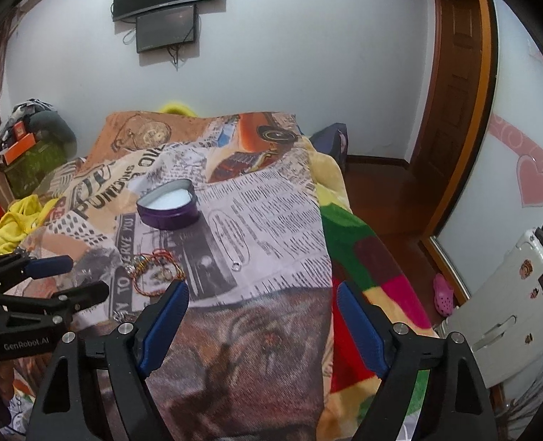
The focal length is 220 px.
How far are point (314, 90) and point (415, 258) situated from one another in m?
1.286

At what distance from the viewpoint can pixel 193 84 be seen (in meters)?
1.194

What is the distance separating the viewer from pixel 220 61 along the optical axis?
112.6 centimetres

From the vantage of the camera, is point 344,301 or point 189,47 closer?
point 344,301

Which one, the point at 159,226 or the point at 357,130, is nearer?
the point at 159,226

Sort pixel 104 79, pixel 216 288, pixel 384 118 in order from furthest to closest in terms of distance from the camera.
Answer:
pixel 384 118, pixel 104 79, pixel 216 288

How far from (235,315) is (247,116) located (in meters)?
0.804

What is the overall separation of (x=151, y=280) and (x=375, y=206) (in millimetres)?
1444

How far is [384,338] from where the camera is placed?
6.5cm

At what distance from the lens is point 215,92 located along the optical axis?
4.164 ft

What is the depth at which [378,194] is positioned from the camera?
149.7cm

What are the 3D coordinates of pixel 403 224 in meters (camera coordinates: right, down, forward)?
(0.859, 0.022, 1.250)

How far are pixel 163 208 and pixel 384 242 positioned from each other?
1.144 m

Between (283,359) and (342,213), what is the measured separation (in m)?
0.242

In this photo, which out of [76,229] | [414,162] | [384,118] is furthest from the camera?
[414,162]

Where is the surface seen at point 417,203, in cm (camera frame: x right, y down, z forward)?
(115.3, -13.8, 145.7)

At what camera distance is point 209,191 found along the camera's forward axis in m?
0.376

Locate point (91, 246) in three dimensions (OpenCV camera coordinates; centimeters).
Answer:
(-23.2, 3.2, 21.4)

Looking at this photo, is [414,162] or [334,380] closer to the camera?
[334,380]

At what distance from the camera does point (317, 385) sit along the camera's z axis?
0.457 feet

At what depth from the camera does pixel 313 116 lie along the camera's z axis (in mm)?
1503

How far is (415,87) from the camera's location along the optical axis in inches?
54.33

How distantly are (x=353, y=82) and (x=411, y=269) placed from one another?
135.0cm
